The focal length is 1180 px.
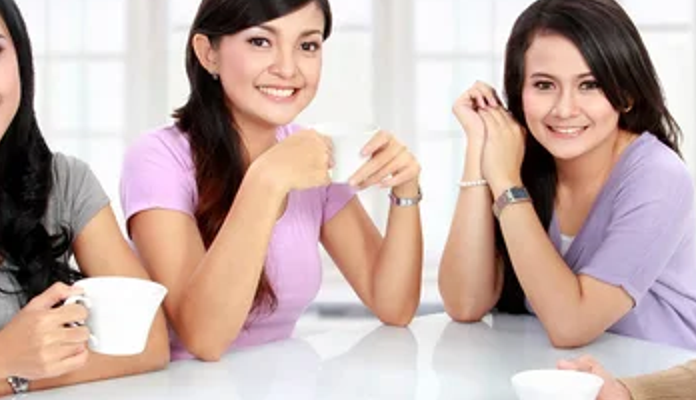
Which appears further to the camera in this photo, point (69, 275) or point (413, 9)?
point (413, 9)

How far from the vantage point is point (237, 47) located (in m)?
1.88

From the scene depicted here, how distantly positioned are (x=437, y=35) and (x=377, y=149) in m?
2.86

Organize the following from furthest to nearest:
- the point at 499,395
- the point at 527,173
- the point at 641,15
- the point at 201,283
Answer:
the point at 641,15 > the point at 527,173 > the point at 201,283 > the point at 499,395

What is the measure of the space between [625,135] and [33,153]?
0.96m

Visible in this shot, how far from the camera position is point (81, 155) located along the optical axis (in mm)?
4628

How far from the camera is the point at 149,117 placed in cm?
454

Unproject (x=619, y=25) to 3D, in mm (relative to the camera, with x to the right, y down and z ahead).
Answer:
(433, -280, 1871)

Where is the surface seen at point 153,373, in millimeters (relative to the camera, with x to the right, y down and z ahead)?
(-258, 230, 1575)

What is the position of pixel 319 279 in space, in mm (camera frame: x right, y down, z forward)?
(-49, 133, 1993)

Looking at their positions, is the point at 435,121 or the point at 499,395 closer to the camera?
the point at 499,395

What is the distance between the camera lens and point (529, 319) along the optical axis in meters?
1.99

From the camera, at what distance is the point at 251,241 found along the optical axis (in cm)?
169

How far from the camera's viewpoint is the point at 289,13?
187cm

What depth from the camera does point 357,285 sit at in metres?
2.04

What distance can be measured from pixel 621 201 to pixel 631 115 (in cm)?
18

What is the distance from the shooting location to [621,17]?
1890 mm

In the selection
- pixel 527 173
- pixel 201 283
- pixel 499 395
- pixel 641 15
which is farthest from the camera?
pixel 641 15

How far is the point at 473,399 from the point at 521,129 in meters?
0.68

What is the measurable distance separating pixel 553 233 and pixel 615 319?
0.85 ft

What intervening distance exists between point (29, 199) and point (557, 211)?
34.5 inches

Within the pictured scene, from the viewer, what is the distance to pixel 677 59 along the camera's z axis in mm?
4532
